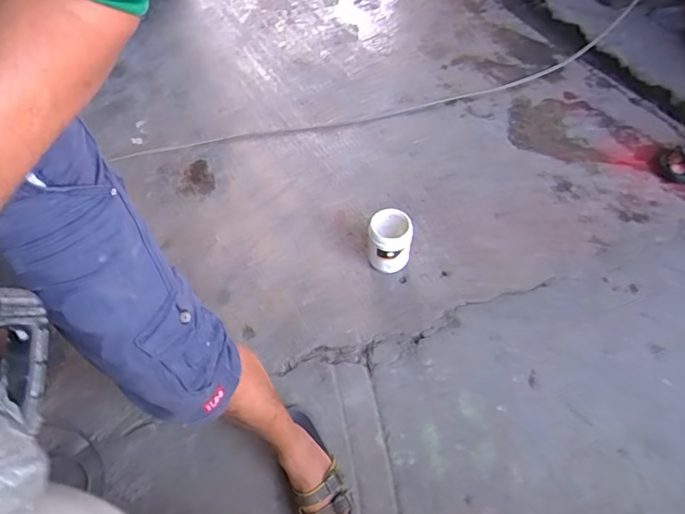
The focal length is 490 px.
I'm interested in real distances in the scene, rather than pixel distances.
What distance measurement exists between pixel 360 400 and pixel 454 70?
1.213m

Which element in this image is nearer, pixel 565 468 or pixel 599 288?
pixel 565 468

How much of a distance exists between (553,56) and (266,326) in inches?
56.45

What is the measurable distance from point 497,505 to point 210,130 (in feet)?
4.324

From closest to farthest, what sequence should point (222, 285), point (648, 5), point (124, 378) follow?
point (124, 378)
point (222, 285)
point (648, 5)

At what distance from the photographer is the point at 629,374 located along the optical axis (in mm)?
1151

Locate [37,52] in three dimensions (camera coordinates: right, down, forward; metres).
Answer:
(-0.188, -0.126, 0.301)

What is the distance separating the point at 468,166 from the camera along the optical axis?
1473 millimetres

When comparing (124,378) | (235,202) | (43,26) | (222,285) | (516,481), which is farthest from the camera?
(235,202)

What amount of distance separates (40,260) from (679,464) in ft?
4.081

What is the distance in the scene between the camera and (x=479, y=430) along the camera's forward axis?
1.057 meters

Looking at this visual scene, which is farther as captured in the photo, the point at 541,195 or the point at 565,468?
the point at 541,195

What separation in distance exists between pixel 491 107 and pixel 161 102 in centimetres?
110.0

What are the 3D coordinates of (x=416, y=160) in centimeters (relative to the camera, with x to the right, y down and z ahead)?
(21.8, -28.6, 146.5)

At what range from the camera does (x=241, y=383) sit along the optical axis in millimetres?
698

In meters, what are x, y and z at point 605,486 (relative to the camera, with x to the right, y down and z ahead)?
(0.557, 0.487, 1.052)

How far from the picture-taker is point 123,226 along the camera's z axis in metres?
0.502

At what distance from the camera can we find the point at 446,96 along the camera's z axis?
165.6 cm

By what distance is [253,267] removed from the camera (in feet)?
4.146

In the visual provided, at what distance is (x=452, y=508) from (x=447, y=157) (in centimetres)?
94.9

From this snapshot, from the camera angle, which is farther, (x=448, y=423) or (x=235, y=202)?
(x=235, y=202)

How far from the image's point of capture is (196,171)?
1462 mm

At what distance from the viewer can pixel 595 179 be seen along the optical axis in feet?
4.723
